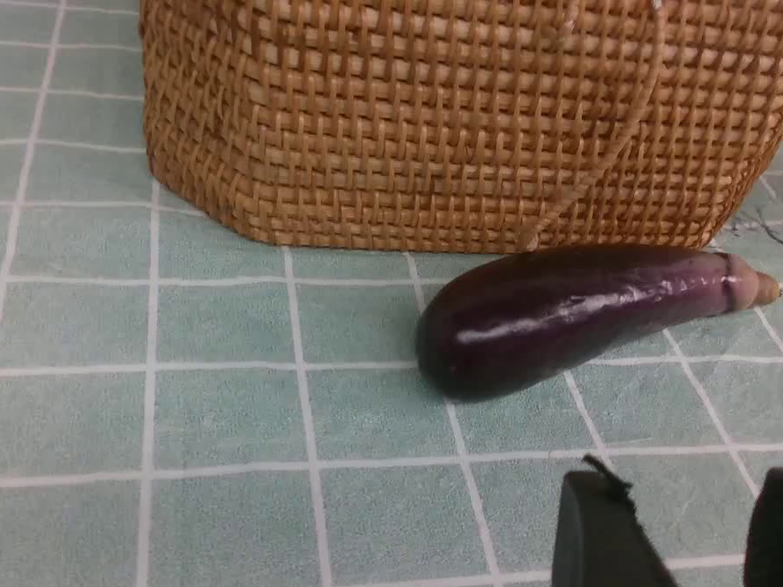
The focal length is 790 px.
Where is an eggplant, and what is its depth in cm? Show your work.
Location: (566, 314)
Edge pixels: (571, 248), (608, 351)
Apparent span = √((608 − 571)² + (351 − 248)²) = 109 px
Physical span ≈ 3.9 cm
Depth = focal length × physical span / apparent span = 790 × 3.9 / 109 = 28.3 cm
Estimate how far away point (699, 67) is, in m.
0.26
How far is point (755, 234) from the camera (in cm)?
38.9
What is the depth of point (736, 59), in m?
0.27
